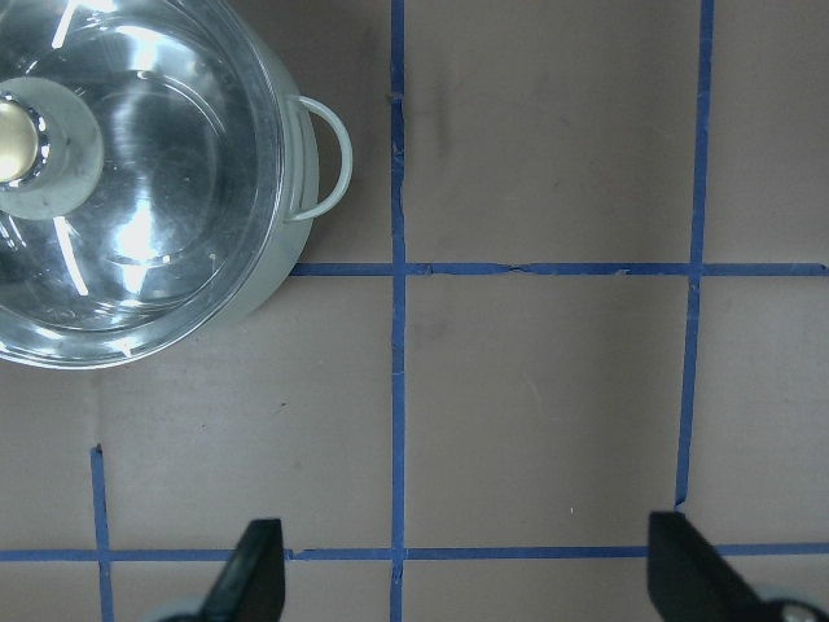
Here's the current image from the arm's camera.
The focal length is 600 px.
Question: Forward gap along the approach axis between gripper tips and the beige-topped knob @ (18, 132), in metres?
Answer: About 0.124 m.

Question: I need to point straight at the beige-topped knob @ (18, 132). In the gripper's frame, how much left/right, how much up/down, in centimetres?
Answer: Left 19.4 cm / up 12.9 cm.

